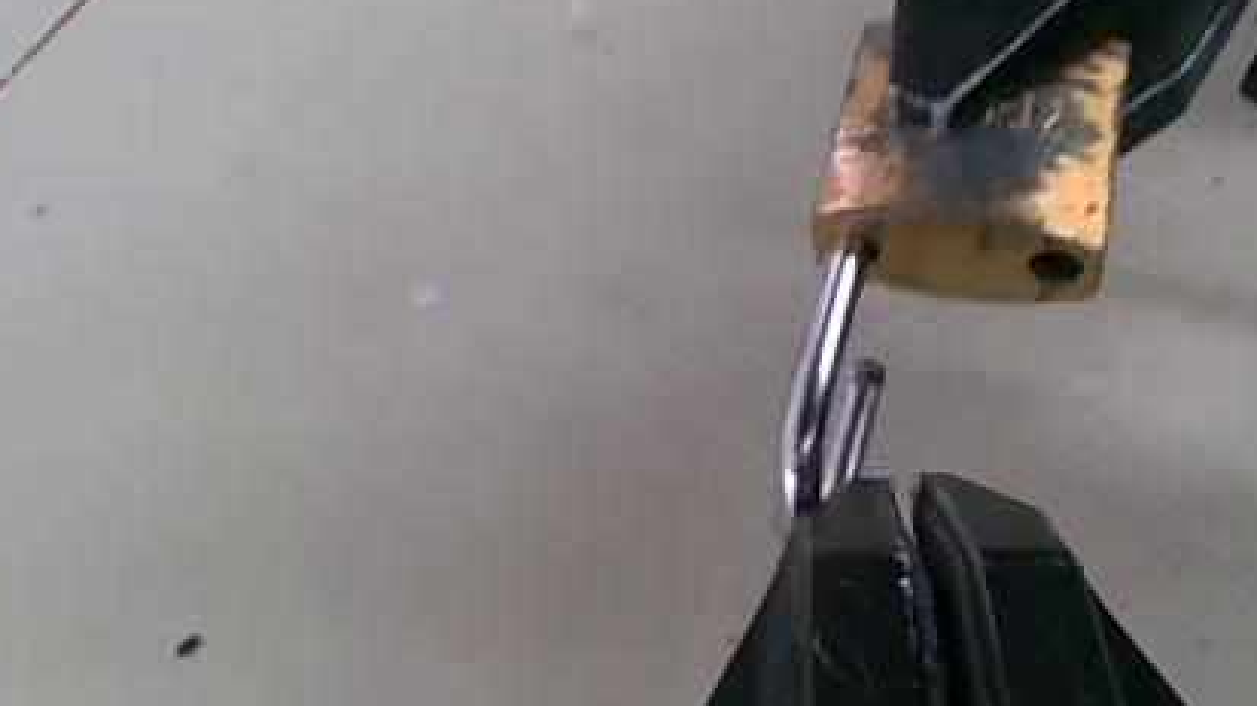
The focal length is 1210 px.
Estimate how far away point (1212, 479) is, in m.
0.182
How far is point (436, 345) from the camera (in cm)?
18.7
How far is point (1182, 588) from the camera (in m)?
0.169
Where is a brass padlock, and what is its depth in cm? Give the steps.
Pixel: (990, 205)
Edges: (833, 147), (1112, 178)
Size in pixels = √((1112 - 833)² + (178 - 147)²) = 281 px
Physical size ≈ 2.4 cm
Depth = focal length · physical size / size in pixels = 1210 · 2.4 / 281 = 10.3 cm
